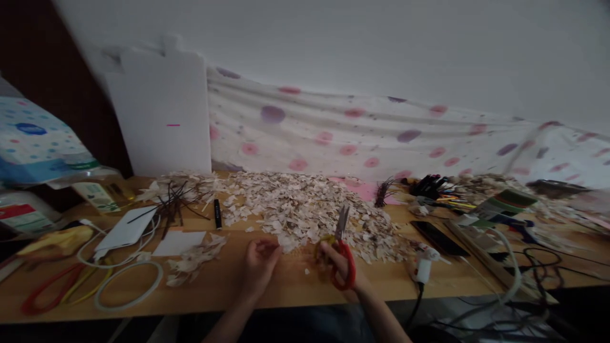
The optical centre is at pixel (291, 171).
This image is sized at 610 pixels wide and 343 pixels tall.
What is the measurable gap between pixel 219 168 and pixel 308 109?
53.5 centimetres

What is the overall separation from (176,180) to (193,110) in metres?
0.320

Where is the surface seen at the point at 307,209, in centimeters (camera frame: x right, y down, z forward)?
(5.5, 17.3, 51.7)

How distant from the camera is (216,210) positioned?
476mm

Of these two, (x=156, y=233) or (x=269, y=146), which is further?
(x=269, y=146)

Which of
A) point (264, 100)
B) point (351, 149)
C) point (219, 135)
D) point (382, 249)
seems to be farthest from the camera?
point (351, 149)

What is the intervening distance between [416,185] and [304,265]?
78.8 centimetres

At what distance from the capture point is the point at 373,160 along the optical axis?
787 millimetres

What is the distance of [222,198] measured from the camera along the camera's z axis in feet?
1.802

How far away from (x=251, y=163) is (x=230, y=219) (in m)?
0.364

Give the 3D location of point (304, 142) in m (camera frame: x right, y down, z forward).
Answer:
(0.057, -0.176, 0.666)

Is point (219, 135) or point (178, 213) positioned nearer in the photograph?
point (178, 213)

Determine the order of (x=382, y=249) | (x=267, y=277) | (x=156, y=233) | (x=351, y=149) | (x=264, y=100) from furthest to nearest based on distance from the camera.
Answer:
(x=351, y=149) → (x=264, y=100) → (x=382, y=249) → (x=156, y=233) → (x=267, y=277)

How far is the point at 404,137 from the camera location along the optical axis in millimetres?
698

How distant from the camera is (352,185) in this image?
77.0cm

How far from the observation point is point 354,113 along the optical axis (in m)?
0.601

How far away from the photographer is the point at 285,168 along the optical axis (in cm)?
76.2

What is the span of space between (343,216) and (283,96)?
541 millimetres

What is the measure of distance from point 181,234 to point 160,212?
4.70 inches

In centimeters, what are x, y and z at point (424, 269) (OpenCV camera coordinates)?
(32.0, 31.0, 36.0)

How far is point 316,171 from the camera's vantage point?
2.615 feet

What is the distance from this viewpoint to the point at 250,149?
673 mm
